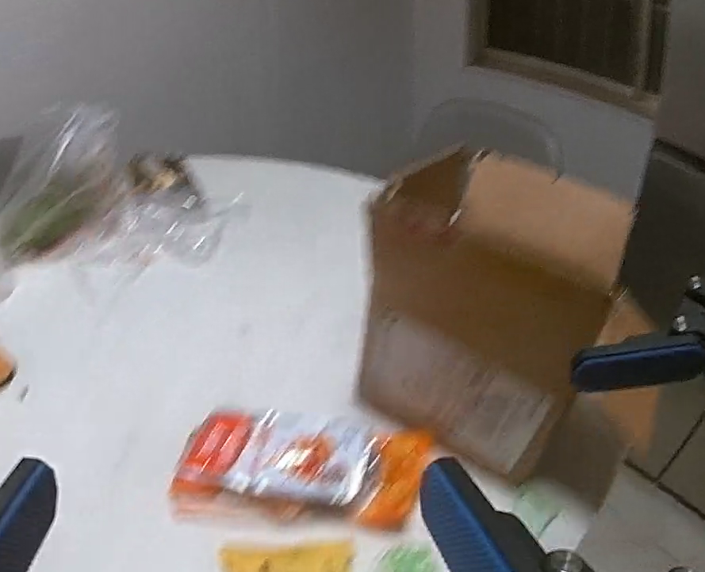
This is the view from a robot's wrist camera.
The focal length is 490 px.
### what's the real distance the spot at x=565, y=114 to the white round table seen at x=162, y=338
Report lengths in centimeters.
179.5 cm

### what's the real distance the spot at x=139, y=69 to the open cardboard box seen at x=480, y=299
Report lengths in centimeters.
117.9 cm

### what's the real distance the crinkly plastic bag seen at x=59, y=196 to the spot at x=319, y=207
Report lengths in centimeters.
36.0 cm

### what's the real distance the spot at x=506, y=22 to the orange pack seen at x=297, y=473
Report lengths in centimeters.
201.4 cm

### what's the real distance the spot at x=117, y=97 to the spot at x=101, y=430
Report lengths in centimeters.
104.3 cm

### Find the depth of the crinkly plastic bag seen at x=59, y=196. Report lengths in centimeters.
49.2 cm

### What's the range from the camera to the white round table seen at x=162, y=338, in centimeters?
43.5 cm

### How far from the camera would you say the open cardboard box seen at x=480, y=299 is, in centimeters?
26.6 cm

